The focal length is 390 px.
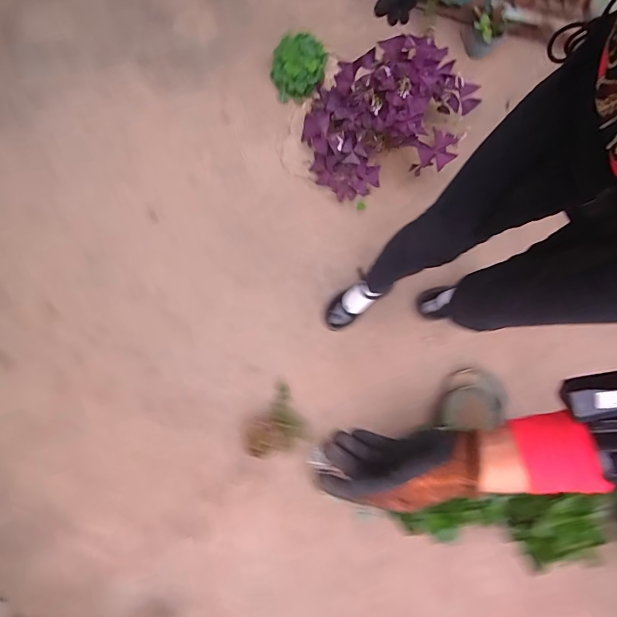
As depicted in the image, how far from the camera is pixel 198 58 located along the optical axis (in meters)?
1.273

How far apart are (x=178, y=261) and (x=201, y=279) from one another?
9.0 centimetres

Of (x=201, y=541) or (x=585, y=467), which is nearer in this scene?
(x=585, y=467)

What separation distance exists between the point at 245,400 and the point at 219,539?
407 millimetres

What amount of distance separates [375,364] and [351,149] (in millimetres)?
670

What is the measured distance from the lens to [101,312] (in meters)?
1.112

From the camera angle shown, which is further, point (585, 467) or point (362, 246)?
point (362, 246)

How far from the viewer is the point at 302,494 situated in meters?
1.156

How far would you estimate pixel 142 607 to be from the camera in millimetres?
1118

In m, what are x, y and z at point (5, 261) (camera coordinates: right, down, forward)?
(-0.877, -0.136, 1.131)

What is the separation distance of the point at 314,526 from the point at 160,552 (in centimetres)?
44.7

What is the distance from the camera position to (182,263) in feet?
3.976

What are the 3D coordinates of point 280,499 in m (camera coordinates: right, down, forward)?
(-0.083, 0.567, 1.159)

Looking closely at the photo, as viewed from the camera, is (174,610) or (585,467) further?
(174,610)

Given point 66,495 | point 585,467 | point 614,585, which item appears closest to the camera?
point 585,467

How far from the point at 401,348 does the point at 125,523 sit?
965 mm

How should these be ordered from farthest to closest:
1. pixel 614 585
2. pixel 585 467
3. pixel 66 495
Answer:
pixel 614 585, pixel 66 495, pixel 585 467

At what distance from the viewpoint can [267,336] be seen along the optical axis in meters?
1.222

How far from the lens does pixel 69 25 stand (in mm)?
1248

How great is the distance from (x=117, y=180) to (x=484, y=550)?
1590 millimetres

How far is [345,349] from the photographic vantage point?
1242 millimetres

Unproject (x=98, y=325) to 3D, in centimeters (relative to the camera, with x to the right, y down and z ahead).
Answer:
(-59.6, 4.8, 111.1)

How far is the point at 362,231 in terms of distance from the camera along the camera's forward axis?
1266 millimetres
